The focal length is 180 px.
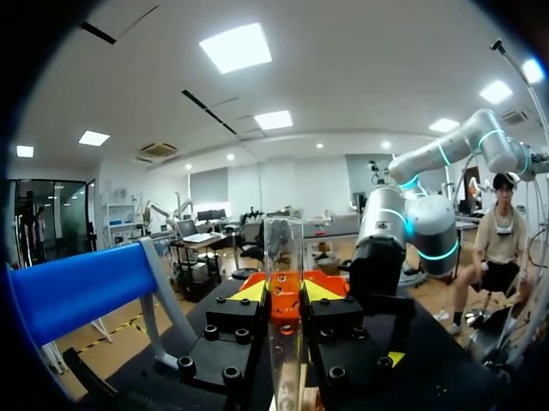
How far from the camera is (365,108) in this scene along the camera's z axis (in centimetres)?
248.5

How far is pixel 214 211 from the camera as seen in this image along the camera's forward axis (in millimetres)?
5403

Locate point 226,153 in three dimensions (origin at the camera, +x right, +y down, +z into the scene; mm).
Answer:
(-1419, -1524, 4233)

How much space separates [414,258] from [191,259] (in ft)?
12.50

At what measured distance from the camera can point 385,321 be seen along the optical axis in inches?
13.70

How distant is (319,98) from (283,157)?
2.92 meters

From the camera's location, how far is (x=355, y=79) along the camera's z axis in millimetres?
1742

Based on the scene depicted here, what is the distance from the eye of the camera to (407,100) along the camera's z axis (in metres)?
2.00

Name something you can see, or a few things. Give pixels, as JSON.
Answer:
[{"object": "tube", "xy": [284, 256]}]

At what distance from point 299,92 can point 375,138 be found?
244.7 centimetres

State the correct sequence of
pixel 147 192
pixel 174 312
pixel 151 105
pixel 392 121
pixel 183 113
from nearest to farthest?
pixel 174 312
pixel 151 105
pixel 183 113
pixel 392 121
pixel 147 192

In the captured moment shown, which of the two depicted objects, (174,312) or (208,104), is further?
(208,104)

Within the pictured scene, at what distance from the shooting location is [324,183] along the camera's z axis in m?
5.07

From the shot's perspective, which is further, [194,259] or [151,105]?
[194,259]

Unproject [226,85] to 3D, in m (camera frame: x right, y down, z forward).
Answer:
(-0.705, -1.609, 1.765)

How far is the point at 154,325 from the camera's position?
224mm

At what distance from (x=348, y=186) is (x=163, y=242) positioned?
544.6 centimetres

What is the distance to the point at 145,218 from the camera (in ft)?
7.30
